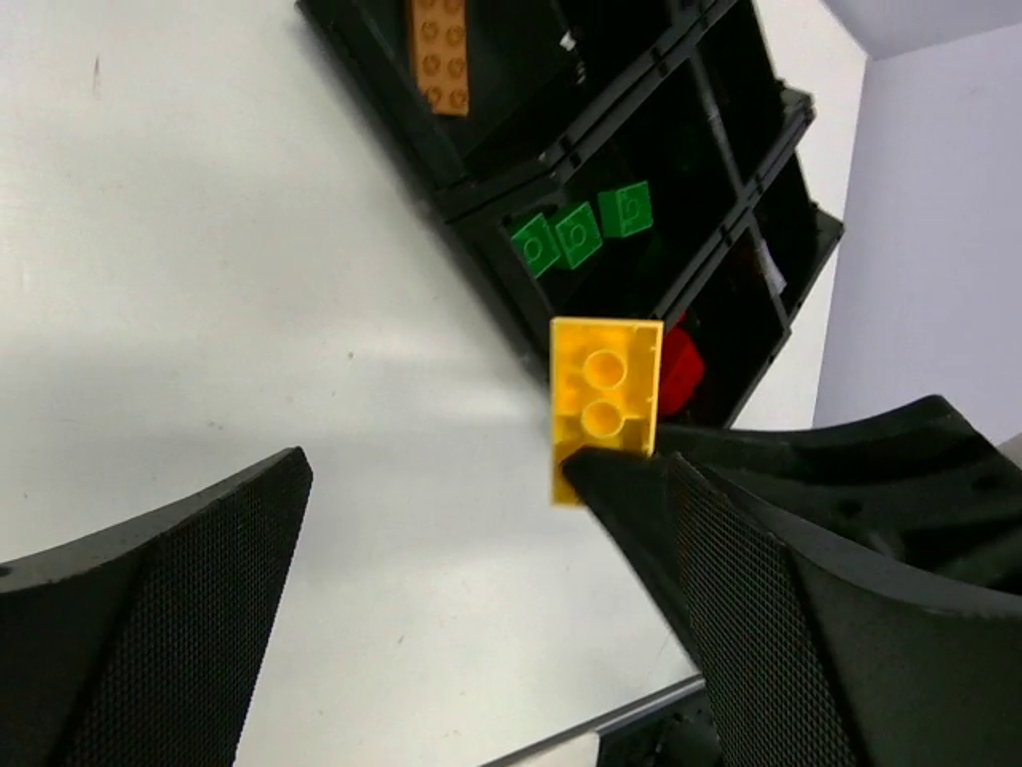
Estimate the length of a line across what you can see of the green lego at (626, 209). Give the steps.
True span ≈ 3.1 cm
Edge pixels: (622, 188), (631, 233)
Apparent span = sqrt((631 - 622)^2 + (233 - 188)^2) = 46 px
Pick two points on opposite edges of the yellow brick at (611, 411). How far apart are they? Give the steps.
True span ≈ 3.1 cm
Edge pixels: (551, 411), (655, 411)
Apparent span = 655 - 551 = 104 px
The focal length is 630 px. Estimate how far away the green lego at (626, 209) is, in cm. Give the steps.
Depth = focal length * true span / apparent span = 630 * 3.1 / 46 = 42.5 cm
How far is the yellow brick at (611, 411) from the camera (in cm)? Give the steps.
Depth = focal length * true span / apparent span = 630 * 3.1 / 104 = 18.8 cm
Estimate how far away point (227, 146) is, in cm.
28.5
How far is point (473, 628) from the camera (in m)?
0.422
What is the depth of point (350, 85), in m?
0.319
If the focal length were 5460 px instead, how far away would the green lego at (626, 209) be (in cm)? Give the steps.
Depth = focal length * true span / apparent span = 5460 * 3.1 / 46 = 368.0 cm
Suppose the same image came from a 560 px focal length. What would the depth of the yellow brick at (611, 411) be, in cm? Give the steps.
Depth = focal length * true span / apparent span = 560 * 3.1 / 104 = 16.7 cm
